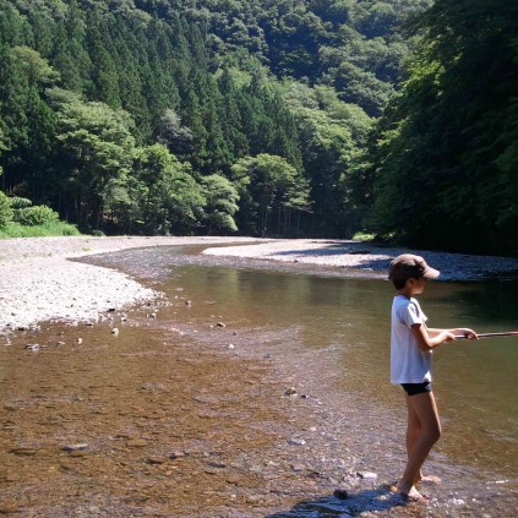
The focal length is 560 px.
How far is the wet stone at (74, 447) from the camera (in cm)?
537.1
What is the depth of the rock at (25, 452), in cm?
526.6
